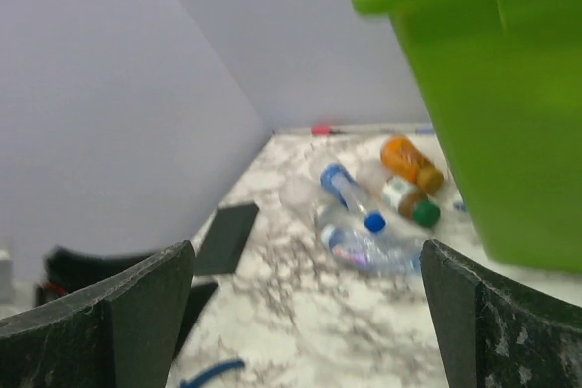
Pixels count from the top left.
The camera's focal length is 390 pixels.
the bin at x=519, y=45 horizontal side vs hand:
right
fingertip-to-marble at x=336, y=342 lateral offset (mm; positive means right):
27
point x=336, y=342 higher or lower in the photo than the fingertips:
lower
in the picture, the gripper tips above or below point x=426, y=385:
above
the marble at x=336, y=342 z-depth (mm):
527
